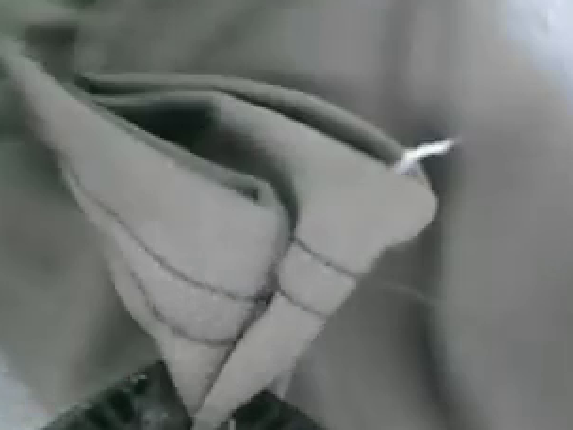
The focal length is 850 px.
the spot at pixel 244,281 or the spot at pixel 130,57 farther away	the spot at pixel 130,57
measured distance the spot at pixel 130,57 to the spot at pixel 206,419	2.8 inches
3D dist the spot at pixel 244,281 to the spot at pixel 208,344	0.5 inches
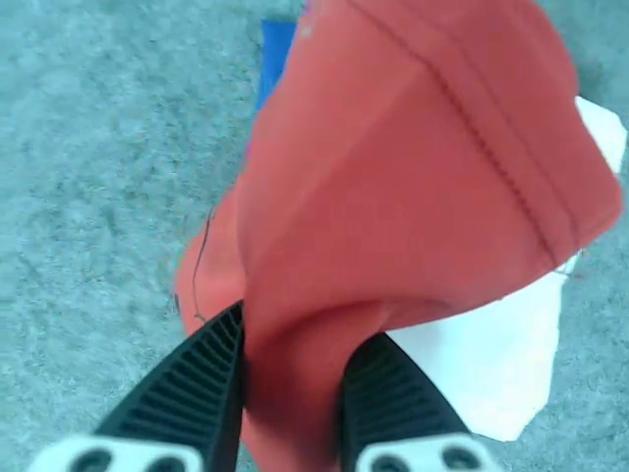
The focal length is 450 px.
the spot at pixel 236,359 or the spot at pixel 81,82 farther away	the spot at pixel 81,82
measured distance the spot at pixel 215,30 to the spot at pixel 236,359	7.0 inches
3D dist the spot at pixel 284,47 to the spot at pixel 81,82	4.2 inches
